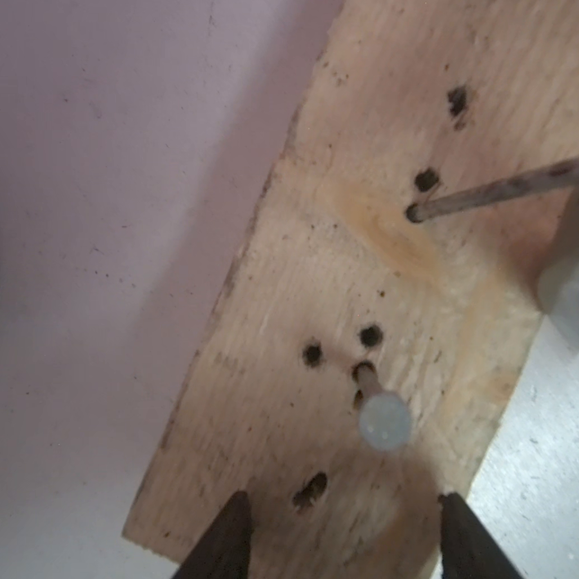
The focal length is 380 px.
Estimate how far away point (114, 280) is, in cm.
13.5
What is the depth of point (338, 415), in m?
0.099
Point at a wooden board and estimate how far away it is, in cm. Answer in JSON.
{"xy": [546, 41], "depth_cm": 9.4}
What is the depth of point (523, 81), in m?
0.095
